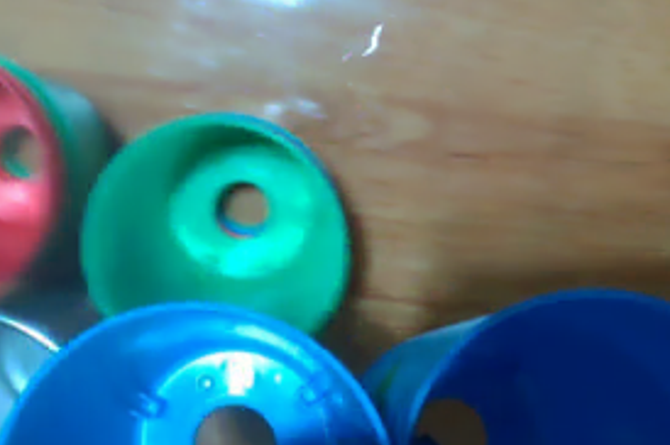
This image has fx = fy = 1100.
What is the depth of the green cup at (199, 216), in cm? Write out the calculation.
Physical size ≈ 9.0 cm
Endpoints: (89, 207), (344, 229)
Size in the image = sqrt((344 - 89)^2 + (229 - 207)^2) = 256 px
Depth = focal length * physical size / size in the image = 1100 * 9.0 / 256 = 38.7 cm
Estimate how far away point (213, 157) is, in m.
0.405
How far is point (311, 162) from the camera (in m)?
0.383
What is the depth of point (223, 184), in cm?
41.3
